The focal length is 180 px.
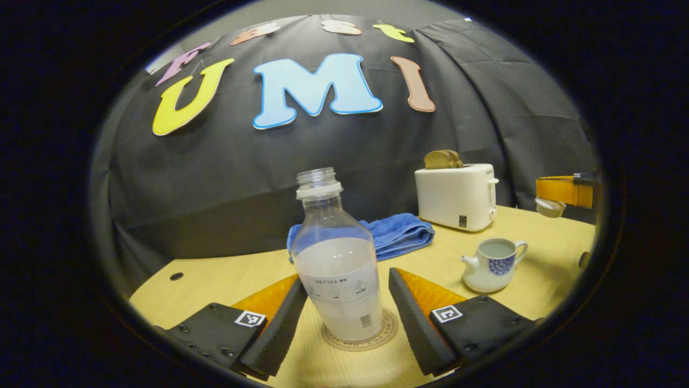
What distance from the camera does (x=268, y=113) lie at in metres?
0.385

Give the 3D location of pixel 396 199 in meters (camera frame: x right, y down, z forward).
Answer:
(0.150, 0.007, 0.479)

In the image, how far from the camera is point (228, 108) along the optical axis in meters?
0.350

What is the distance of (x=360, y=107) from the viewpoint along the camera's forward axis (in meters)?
0.427

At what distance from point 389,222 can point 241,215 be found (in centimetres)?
40.1

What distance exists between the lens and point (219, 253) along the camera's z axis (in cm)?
40.3

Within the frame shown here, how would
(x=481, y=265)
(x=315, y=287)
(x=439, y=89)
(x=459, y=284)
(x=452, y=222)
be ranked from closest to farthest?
1. (x=315, y=287)
2. (x=481, y=265)
3. (x=459, y=284)
4. (x=452, y=222)
5. (x=439, y=89)

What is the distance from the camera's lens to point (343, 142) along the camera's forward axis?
425 mm

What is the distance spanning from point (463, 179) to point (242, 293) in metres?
0.527

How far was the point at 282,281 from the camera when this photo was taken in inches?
4.67

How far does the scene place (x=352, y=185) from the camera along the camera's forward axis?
445 mm

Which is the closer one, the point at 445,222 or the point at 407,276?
the point at 407,276

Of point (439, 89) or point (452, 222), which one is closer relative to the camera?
point (452, 222)

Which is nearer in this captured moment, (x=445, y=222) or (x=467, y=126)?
(x=445, y=222)

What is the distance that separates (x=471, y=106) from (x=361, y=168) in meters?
0.602

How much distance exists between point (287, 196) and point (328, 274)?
1.152 feet

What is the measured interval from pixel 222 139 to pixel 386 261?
53.1 cm

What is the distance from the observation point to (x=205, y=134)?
34.1cm

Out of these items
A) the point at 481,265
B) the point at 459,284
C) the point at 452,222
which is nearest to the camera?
the point at 481,265

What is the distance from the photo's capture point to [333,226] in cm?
10.8

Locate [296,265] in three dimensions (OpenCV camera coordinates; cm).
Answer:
(-3.3, 5.4, 10.7)

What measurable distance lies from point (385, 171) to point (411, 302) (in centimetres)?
41.1

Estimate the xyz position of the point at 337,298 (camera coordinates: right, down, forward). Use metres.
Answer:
(-0.005, 0.078, 0.098)
